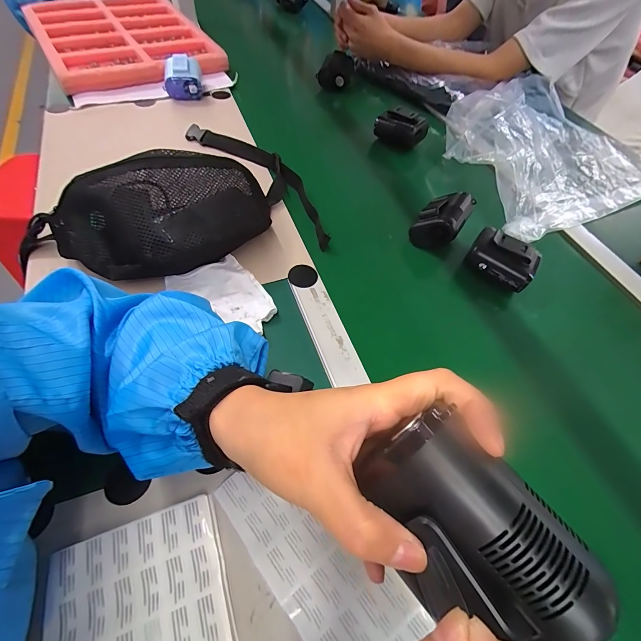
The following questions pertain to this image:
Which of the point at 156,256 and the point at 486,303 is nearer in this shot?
the point at 156,256

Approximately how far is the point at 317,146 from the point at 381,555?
3.332 feet

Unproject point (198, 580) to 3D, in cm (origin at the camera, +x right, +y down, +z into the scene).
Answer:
(-9.2, 19.4, 24.7)

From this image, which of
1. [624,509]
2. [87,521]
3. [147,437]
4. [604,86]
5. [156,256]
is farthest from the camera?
[604,86]

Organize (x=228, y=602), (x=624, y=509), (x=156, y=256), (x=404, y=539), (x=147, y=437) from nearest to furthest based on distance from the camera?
(x=404, y=539) → (x=147, y=437) → (x=228, y=602) → (x=156, y=256) → (x=624, y=509)

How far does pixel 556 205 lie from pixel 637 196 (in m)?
0.202

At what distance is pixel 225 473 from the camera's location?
0.965 ft

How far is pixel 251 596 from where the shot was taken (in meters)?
0.252

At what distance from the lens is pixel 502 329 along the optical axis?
44.8 cm

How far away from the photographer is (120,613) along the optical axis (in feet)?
0.771

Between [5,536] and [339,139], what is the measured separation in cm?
98.7

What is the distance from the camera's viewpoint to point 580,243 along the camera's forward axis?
541 millimetres

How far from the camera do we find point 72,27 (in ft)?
2.706

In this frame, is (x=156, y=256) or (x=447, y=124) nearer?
(x=156, y=256)

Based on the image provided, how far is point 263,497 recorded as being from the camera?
11.09 inches

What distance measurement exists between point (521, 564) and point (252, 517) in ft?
0.738

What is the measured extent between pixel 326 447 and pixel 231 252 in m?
0.357

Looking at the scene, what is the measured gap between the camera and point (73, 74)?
0.651 meters

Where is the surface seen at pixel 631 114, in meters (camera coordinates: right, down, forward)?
(1.545, -1.027, 1.641)

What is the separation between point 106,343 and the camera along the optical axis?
249mm

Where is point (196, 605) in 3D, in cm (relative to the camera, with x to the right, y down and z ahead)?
(-9.0, 20.6, 23.8)

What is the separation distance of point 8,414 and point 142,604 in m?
0.173

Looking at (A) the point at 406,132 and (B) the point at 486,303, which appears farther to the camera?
(A) the point at 406,132
